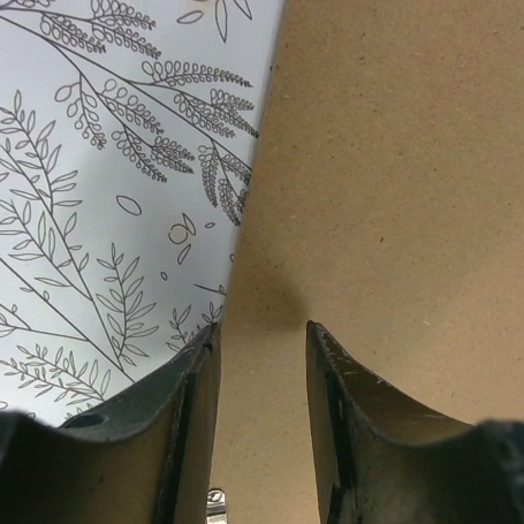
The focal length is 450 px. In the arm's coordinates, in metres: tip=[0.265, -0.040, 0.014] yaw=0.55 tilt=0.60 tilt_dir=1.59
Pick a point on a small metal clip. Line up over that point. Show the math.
Small metal clip: at (217, 518)
Going straight down, the gripper lands at: (255, 328)
Gap right in the picture: about -0.017 m
Gap up in the picture: about -0.085 m
Picture right, in the arm's axes = (cos(yaw), sin(yaw)) = (cos(0.55), sin(0.55)) = (0.853, 0.523)
Picture up, in the arm's axes = (-sin(yaw), cos(yaw)) = (-0.523, 0.853)
Move = gap right * picture right + gap up * picture up = -0.017 * (0.853, 0.523) + (-0.085) * (-0.523, 0.853) = (0.030, -0.081) m
Goal = tip + move = (0.265, -0.040) + (0.030, -0.081) = (0.295, -0.121) m
Length of the move = sqrt(0.030^2 + (-0.081)^2) = 0.086 m
Lined up before the move (within 0.02 m)? 0.086 >= 0.02, so no
